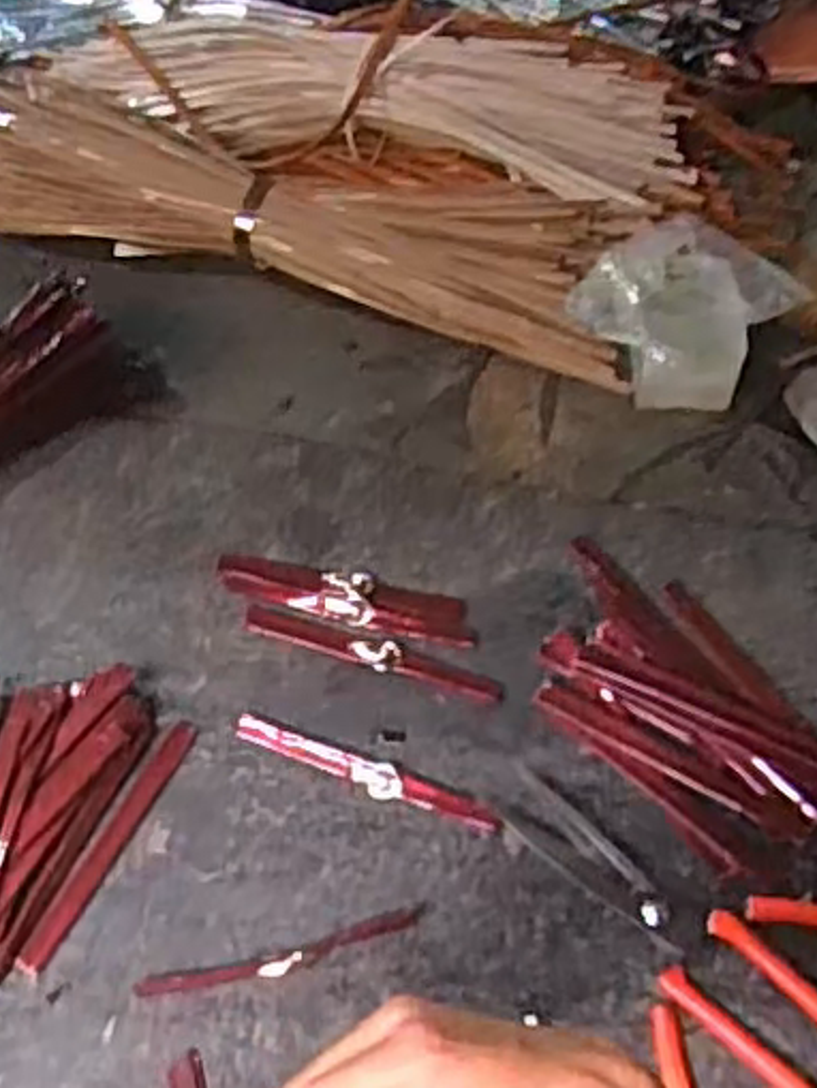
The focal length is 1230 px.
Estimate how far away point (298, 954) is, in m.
0.59
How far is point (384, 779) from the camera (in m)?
0.65
